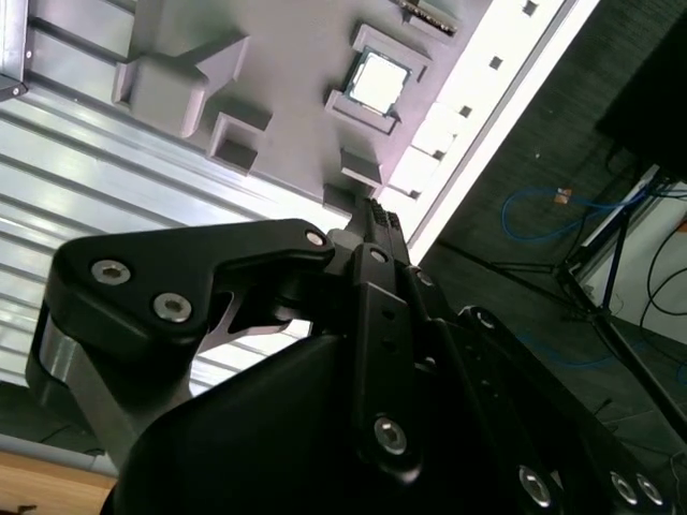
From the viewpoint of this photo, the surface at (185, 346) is 7.1 cm away.
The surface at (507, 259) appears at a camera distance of 142.8 cm.
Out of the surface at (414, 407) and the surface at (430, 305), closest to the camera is the surface at (414, 407).
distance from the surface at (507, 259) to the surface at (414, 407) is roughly 145.9 cm
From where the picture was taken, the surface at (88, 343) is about 7.3 cm away.
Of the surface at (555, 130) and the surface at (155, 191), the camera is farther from the surface at (555, 130).
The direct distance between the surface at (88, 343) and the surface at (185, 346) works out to 1.7 cm.
